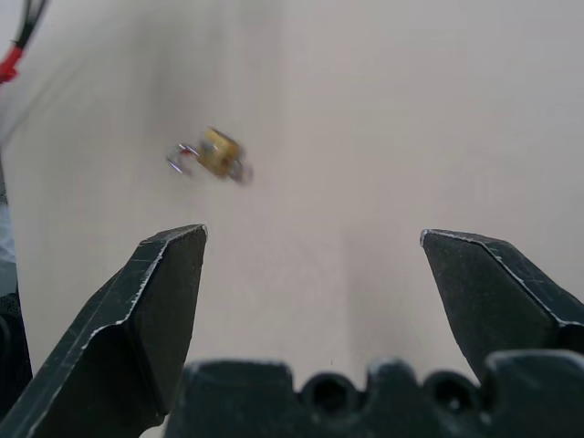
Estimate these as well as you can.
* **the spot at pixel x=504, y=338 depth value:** 0.068 metres.
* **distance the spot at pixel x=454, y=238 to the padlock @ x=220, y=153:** 0.155 metres.
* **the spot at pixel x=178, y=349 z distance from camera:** 0.073 metres.
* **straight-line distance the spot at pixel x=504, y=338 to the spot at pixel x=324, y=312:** 0.109 metres.
